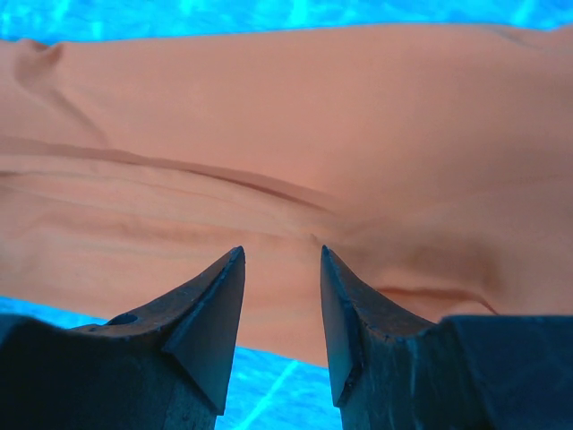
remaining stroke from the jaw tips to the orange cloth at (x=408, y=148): 7 cm
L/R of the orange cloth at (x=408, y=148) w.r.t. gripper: Right
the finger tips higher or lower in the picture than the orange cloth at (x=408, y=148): Lower
